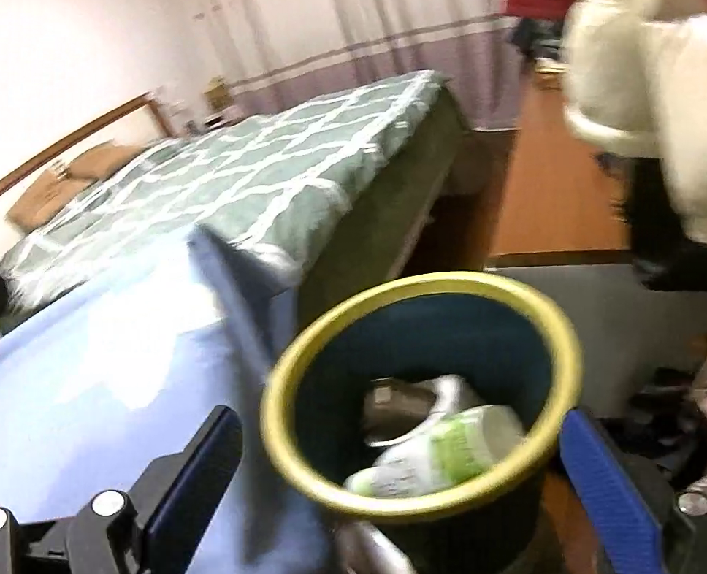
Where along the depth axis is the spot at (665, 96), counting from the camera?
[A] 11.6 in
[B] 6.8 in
B
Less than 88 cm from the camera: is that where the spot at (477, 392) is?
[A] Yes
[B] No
A
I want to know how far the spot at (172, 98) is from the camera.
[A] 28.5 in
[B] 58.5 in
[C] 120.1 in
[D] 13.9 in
C
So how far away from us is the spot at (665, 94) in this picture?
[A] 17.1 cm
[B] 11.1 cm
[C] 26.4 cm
A
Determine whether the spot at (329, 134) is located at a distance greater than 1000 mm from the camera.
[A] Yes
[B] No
A
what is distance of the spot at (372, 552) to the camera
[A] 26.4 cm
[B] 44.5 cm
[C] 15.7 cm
B
